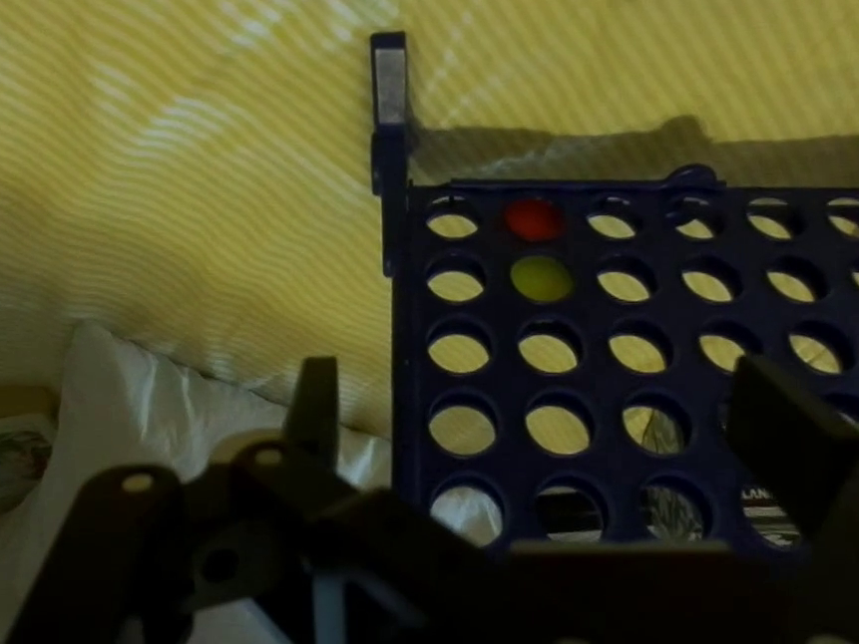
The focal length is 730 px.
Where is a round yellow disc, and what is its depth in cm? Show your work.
Location: (542, 280)
Endpoints: (511, 279), (572, 279)
Apparent size = 572 - 511 = 61 px
Real size ≈ 2.4 cm
Distance from the camera = focal length × real size / apparent size = 730 × 2.4 / 61 = 28.7 cm
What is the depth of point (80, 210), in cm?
37.8
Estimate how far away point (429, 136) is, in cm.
34.1
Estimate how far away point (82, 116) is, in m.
0.32
